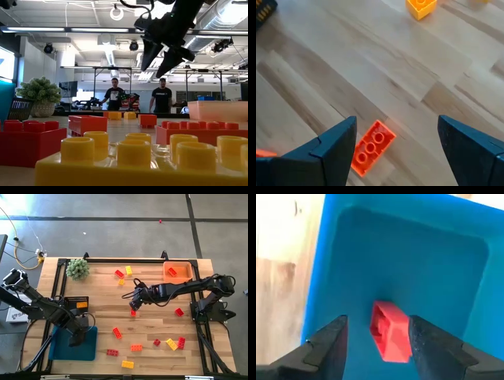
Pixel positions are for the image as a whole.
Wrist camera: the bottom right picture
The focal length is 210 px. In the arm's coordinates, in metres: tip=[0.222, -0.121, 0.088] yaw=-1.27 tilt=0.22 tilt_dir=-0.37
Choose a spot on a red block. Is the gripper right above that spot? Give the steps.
Red block: at (388, 332)
Going straight down, the gripper lands at: (358, 291)
Gap right in the image ≈ 0.012 m
Gap up in the image ≈ -0.017 m
Image right, in the arm's axes = (cos(yaw), sin(yaw)) = (cos(-1.27), sin(-1.27)) = (0.296, -0.955)
Image up, in the arm's axes = (-sin(yaw), cos(yaw)) = (0.955, 0.296)
Move = gap right × image right + gap up × image up = 0.012 × (0.296, -0.955) + (-0.017) × (0.955, 0.296) = (-0.013, -0.016) m
Goal = tip + move = (0.222, -0.121) + (-0.013, -0.016) = (0.209, -0.137) m
Length of the move = √((-0.013)² + (-0.016)²) = 0.021 m
Lined up (within 0.02 m)? 0.021 ≥ 0.02, so no
